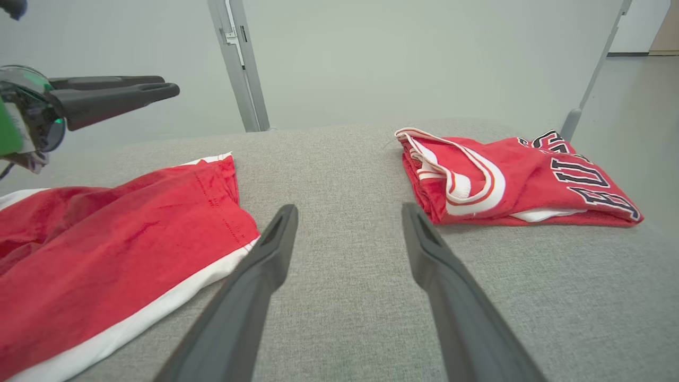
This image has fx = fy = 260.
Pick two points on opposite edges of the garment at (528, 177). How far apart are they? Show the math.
Physical size ≈ 21.0 cm
Edge pixels: (407, 175), (611, 179)
Size in pixels = sqrt((611 - 407)^2 + (179 - 175)^2) = 204 px
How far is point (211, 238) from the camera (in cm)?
21.1
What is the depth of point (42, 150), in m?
0.173
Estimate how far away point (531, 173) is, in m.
0.243
